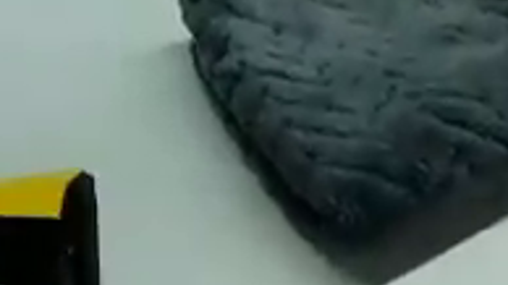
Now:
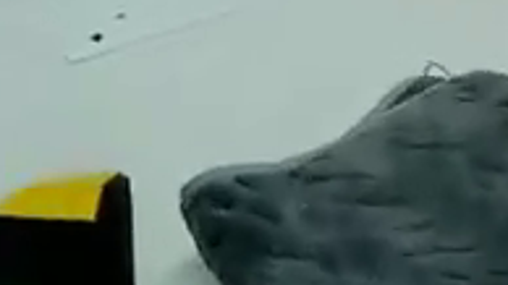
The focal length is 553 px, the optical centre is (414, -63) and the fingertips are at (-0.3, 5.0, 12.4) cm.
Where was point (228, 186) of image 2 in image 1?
out of view
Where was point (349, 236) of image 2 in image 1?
[296, 18]
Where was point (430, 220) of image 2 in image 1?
[364, 19]
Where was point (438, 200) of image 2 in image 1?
[374, 10]
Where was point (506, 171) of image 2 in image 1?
[436, 5]
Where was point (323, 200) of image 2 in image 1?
out of view
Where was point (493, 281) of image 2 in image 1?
[400, 62]
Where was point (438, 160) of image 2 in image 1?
out of view
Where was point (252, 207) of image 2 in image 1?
out of view
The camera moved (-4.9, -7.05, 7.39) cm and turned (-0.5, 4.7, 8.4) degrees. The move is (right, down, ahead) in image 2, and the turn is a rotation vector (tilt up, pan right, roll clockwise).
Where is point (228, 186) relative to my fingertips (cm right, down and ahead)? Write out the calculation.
In image 1: out of view, so can't triangulate
Depth by eye ≈ 19.7 cm
Right of the camera ≈ -7.5 cm
Down from the camera ≈ 10.0 cm
From the fingertips = (right, down, depth) − fingertips = (-7.5, 10.0, 19.7) − (-0.3, 5.0, 12.4) = (-7.2, 5.0, 7.3) cm
Is that point where the fingertips would close? no
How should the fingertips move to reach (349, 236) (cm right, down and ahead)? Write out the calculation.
In image 1: (296, 18)
Lens distortion: too large to triangulate
Depth by eye ≈ 19.4 cm
Right of the camera ≈ -2.6 cm
Down from the camera ≈ 11.8 cm
From the fingertips = (right, down, depth) − fingertips = (-2.6, 11.8, 19.4) − (-0.3, 5.0, 12.4) = (-2.3, 6.8, 7.0) cm
Is that point where the fingertips would close? no
